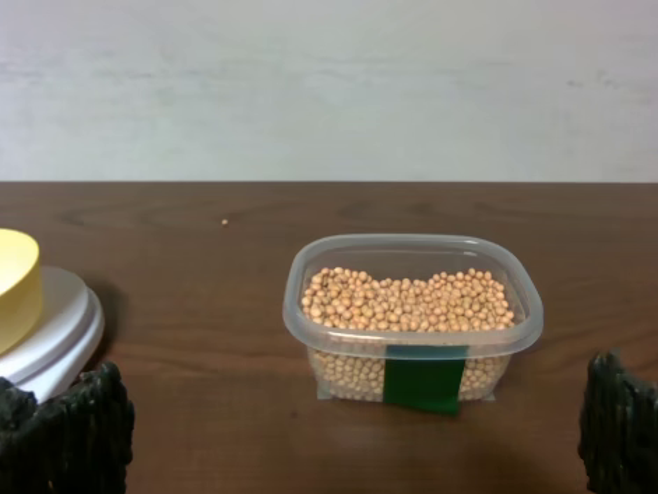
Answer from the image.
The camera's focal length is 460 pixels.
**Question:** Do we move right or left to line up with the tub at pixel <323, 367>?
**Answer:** Left

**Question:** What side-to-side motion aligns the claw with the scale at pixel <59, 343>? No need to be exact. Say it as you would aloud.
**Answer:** Left one hundred eighty-eight millimetres

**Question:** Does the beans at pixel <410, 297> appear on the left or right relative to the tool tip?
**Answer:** Right

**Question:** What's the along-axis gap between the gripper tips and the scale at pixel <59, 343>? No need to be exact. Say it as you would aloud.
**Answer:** One hundred sixty-seven millimetres

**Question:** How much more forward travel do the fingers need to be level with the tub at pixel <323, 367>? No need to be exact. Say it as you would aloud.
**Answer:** One hundred forty-nine millimetres

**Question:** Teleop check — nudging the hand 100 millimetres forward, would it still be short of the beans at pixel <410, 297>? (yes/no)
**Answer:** Yes

